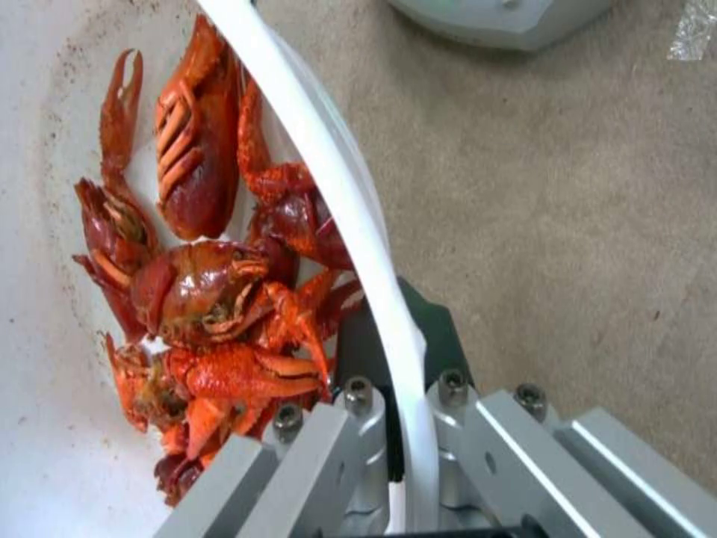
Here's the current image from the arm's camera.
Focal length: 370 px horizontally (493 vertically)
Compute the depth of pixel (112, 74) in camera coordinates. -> The camera is 16.8 cm from pixel (112, 74).
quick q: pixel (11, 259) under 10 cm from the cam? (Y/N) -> N
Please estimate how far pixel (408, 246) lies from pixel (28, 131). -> Estimated: 65.0 cm.
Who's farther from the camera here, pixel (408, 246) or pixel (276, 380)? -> Pixel (408, 246) is farther.
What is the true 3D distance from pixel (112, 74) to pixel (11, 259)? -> The distance is about 8.4 cm.
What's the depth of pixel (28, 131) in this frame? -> Depth: 16.7 cm.
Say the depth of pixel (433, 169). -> Close to 72.6 cm.
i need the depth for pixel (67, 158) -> It's roughly 17.6 cm from the lens.
